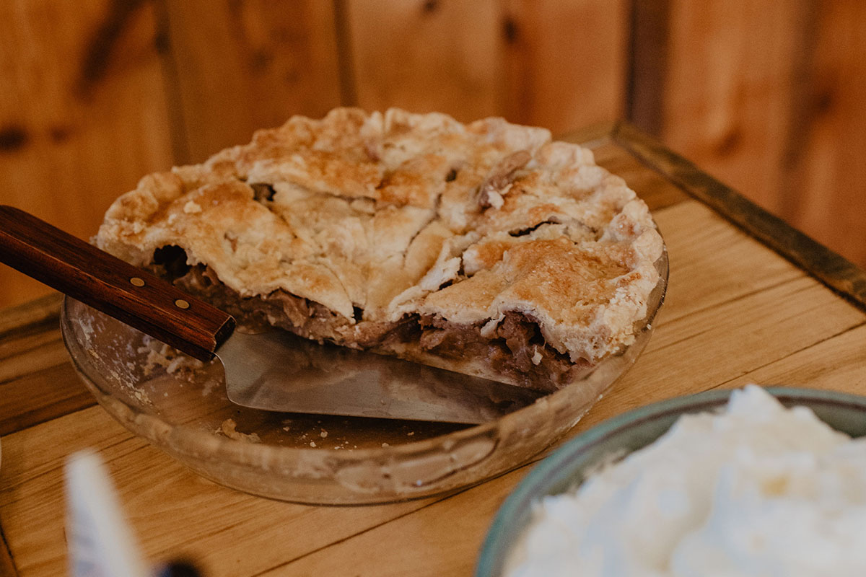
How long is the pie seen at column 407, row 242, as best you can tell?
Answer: 24.6 cm
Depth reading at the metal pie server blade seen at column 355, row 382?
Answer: 51.1 cm
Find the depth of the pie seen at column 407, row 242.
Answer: 56.0 cm
